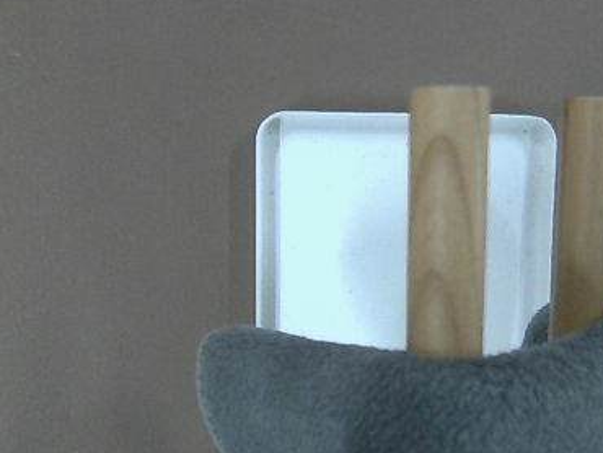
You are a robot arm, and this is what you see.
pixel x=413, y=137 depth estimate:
5.9in.
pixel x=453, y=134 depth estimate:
5.7in.
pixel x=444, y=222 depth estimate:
5.7in.
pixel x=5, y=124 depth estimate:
10.2in.
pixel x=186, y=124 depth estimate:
10.4in.
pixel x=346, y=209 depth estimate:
10.5in.
